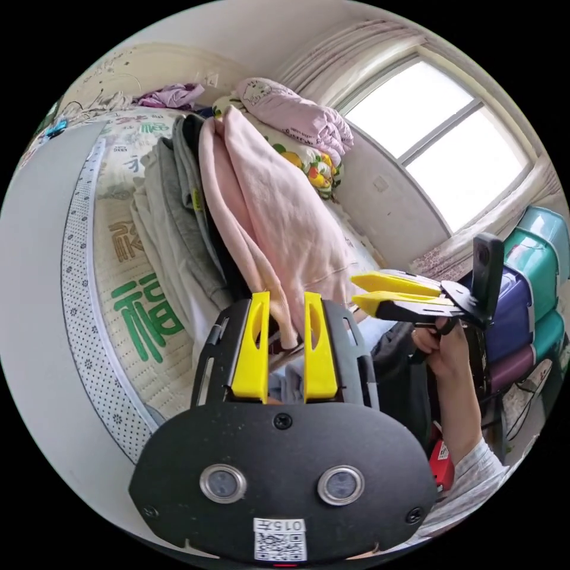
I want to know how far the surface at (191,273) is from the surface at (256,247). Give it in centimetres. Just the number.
8.9
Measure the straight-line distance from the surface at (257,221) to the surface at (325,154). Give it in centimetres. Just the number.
81.2
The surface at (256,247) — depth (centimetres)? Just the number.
18.7
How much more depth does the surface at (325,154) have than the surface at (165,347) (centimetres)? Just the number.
50.2
